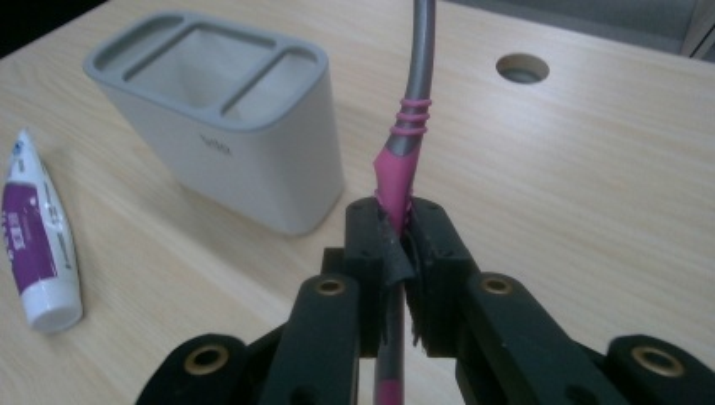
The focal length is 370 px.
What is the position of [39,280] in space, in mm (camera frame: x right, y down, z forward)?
(-206, 51, 236)

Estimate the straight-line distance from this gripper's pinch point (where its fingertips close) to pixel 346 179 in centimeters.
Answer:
18.9

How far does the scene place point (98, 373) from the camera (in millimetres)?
228

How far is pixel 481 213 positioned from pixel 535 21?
1612mm

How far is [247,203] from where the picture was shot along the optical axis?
10.28 inches

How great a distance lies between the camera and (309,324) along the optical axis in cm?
6.0

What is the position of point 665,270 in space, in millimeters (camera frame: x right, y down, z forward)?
(199, 44, 235)

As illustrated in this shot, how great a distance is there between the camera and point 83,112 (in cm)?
37.5

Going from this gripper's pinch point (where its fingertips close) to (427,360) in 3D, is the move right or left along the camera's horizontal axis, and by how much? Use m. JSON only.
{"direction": "right", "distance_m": 0.033}

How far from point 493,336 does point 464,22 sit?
432 mm

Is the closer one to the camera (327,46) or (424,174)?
(424,174)

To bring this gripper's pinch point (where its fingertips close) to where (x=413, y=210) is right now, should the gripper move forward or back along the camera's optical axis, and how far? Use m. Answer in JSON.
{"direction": "back", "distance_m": 0.017}

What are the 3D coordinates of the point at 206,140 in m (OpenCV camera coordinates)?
(-0.086, -0.035, 0.209)

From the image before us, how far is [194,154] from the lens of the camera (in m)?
0.23

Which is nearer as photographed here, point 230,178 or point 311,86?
point 311,86

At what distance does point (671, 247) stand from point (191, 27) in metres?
0.35

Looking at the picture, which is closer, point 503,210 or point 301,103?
point 301,103

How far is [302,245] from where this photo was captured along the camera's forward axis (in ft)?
0.88

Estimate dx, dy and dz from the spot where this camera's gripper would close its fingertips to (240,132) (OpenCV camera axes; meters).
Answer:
(-0.066, -0.041, 0.067)

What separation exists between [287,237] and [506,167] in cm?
18.0

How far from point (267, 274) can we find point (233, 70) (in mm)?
149

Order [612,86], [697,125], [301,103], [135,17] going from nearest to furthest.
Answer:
[301,103] < [697,125] < [612,86] < [135,17]

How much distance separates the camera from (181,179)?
29.8cm

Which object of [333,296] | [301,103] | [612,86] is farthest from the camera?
[612,86]

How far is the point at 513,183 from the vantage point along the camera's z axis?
284mm

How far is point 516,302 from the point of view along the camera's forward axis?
2.57 inches

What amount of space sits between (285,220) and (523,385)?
0.22 meters
